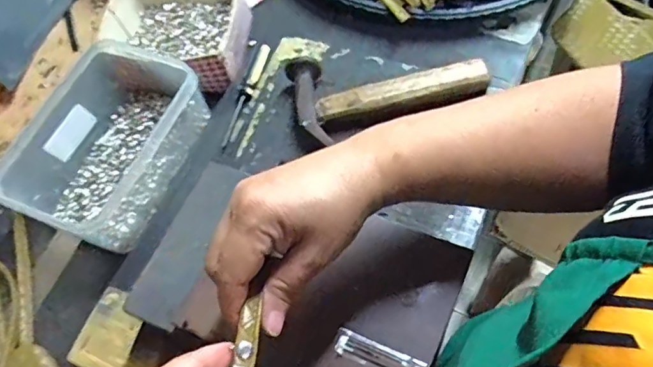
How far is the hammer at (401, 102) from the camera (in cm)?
50.7
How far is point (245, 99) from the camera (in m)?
0.51
